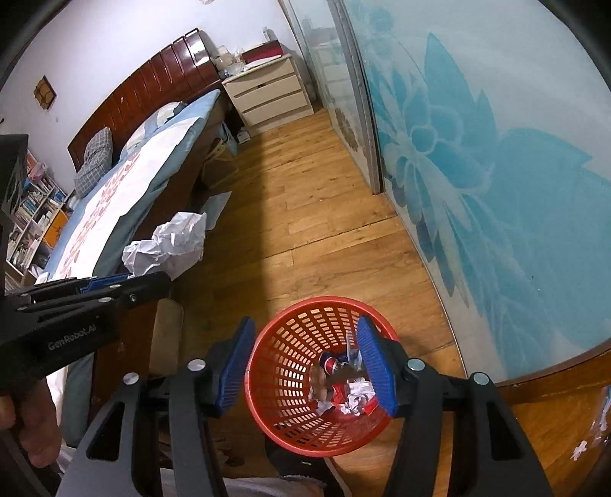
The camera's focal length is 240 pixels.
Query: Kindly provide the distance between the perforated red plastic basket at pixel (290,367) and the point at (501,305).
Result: about 441 mm
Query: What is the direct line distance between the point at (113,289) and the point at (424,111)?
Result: about 478 mm
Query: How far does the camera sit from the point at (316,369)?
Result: about 531 mm
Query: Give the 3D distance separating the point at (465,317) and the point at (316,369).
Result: about 371 mm
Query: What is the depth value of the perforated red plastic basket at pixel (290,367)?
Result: about 490 mm
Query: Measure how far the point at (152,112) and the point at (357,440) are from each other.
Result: about 2215 mm
